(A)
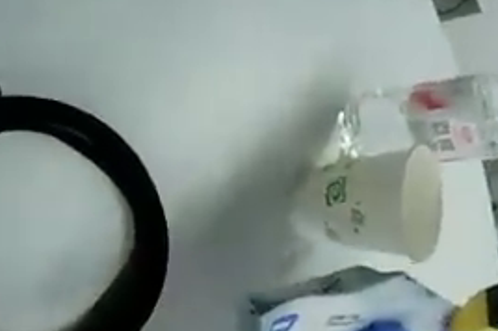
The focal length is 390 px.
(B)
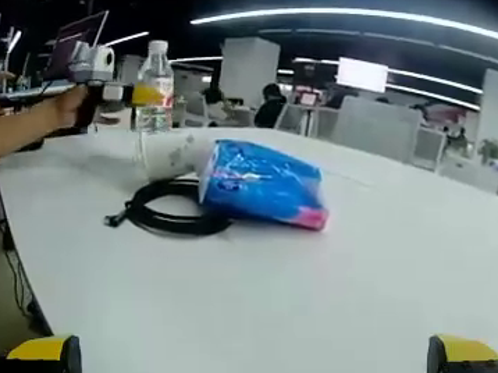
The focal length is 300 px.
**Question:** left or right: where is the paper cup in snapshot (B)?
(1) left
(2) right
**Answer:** 1

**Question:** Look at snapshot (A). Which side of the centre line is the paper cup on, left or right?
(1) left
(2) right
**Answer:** 2

